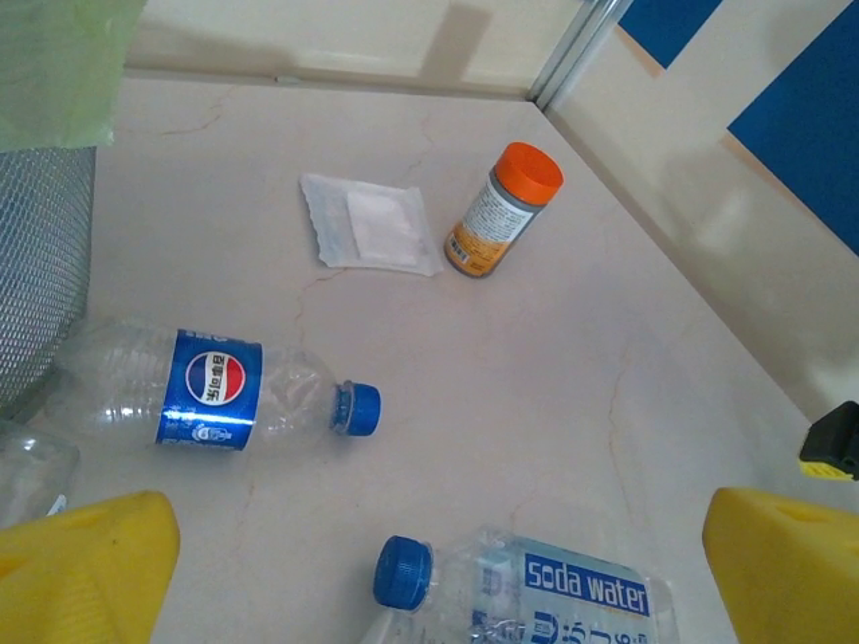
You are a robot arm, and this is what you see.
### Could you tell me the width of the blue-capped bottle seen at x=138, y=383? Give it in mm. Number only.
52

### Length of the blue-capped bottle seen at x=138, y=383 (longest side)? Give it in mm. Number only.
154

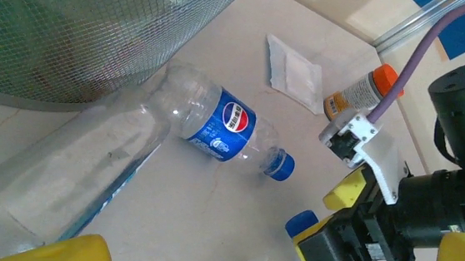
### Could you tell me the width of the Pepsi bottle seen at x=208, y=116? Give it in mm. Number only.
54

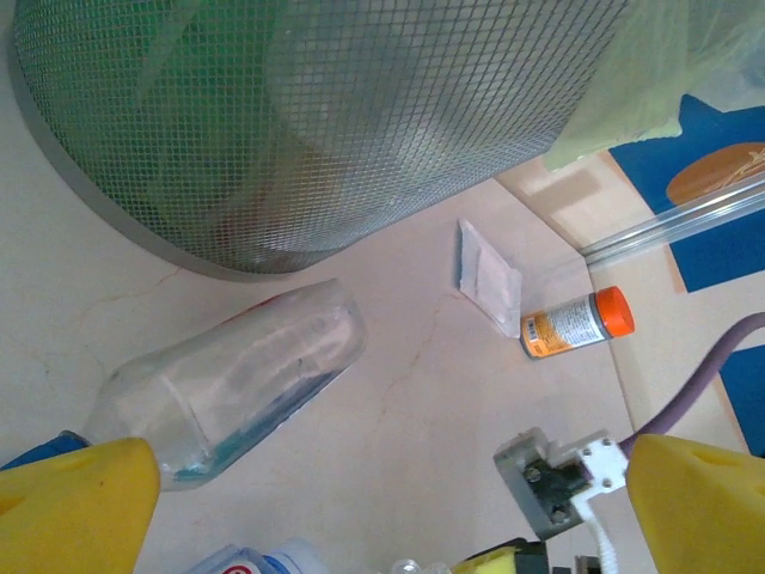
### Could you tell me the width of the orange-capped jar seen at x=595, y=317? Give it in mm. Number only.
48

